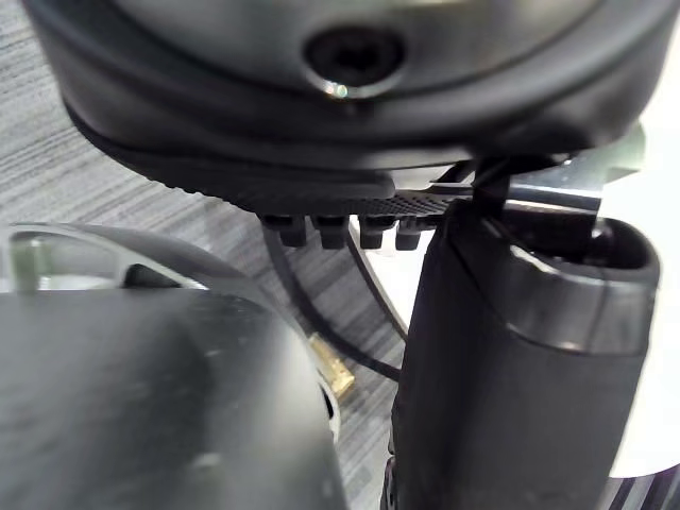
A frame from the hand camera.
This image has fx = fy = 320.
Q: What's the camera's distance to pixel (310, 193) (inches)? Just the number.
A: 2.7
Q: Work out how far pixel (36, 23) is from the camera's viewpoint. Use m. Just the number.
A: 0.040
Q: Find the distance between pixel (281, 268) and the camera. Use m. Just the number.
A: 0.527
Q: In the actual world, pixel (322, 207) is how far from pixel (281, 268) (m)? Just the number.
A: 0.461
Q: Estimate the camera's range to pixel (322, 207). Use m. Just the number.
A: 0.080
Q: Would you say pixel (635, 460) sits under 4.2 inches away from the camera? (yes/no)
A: No
